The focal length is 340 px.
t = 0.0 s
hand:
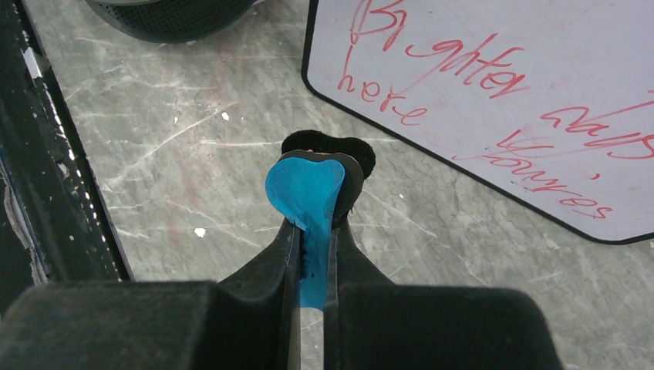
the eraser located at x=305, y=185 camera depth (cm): 12.1
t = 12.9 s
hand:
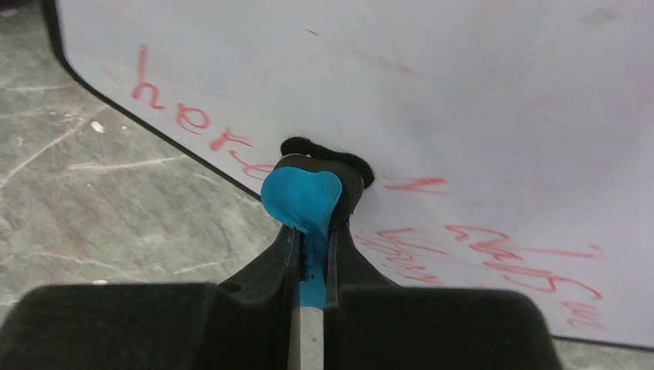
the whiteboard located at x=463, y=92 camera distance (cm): 9.5
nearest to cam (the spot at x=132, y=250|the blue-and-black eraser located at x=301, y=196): blue-and-black eraser located at x=301, y=196
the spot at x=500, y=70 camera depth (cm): 8.6
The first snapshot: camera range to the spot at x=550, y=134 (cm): 22.1
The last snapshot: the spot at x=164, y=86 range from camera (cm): 13.4
